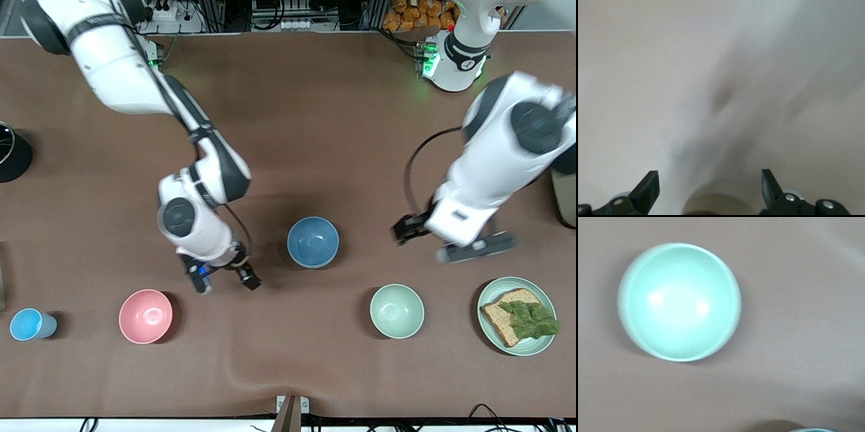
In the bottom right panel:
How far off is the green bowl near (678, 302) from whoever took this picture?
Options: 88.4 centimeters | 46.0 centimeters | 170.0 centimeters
46.0 centimeters
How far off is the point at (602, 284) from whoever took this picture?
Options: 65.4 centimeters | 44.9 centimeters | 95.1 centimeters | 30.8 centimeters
44.9 centimeters
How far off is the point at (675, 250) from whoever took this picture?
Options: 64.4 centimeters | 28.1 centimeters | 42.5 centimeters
42.5 centimeters
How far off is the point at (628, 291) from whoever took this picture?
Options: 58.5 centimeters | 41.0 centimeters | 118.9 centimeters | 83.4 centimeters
41.0 centimeters
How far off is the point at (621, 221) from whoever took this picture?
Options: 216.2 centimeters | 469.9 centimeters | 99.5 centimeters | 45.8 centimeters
45.8 centimeters
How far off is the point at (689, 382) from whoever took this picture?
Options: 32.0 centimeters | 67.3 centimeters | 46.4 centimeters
46.4 centimeters
